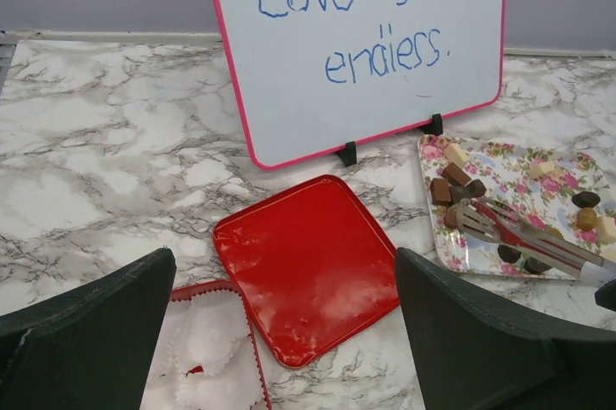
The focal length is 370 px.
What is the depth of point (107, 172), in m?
0.449
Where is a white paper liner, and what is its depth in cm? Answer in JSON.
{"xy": [216, 326], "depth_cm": 37.0}
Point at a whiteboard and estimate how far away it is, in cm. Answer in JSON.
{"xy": [349, 67], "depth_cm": 46.4}
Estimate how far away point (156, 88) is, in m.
0.530
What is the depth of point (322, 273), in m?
0.423
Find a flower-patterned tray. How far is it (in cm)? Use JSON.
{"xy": [500, 161], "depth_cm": 55.5}
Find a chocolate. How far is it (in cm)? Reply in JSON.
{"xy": [440, 184], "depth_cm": 49.8}
